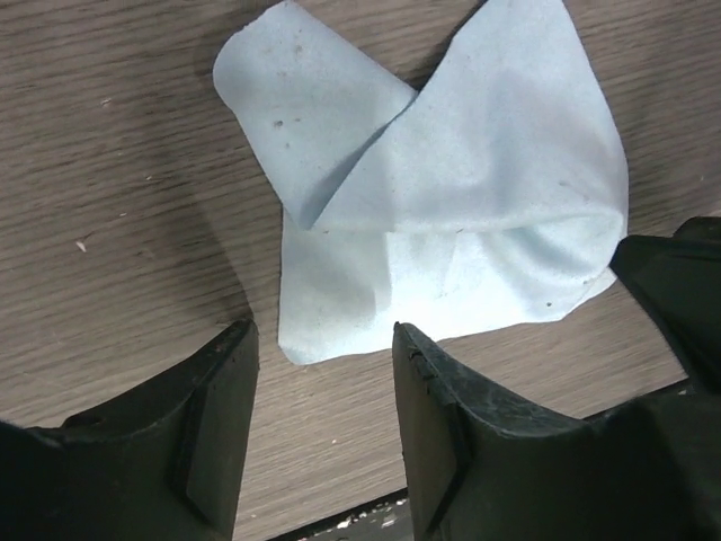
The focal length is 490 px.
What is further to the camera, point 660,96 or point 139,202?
point 660,96

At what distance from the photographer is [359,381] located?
0.181 metres

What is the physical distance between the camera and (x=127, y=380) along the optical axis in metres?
0.144

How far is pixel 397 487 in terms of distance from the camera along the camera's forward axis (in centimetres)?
23.6

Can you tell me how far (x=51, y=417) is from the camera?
141 millimetres

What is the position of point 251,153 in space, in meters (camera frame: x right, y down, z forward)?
(-0.027, -0.029, 0.118)

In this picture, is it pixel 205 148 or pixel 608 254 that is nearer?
pixel 205 148

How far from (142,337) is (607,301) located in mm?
179

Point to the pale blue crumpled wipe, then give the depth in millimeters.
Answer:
(439,203), 137 millimeters

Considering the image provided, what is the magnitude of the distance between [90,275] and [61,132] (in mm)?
37

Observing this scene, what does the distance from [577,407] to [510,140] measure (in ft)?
0.555

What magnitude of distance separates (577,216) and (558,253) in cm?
1.5

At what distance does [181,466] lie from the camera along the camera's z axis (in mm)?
75

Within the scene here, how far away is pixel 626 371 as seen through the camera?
246 mm

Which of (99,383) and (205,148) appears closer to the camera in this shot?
(205,148)

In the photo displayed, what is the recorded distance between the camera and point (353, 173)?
0.414ft

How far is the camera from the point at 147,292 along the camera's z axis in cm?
12.9

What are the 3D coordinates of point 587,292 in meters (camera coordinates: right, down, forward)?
(0.084, 0.008, 0.186)
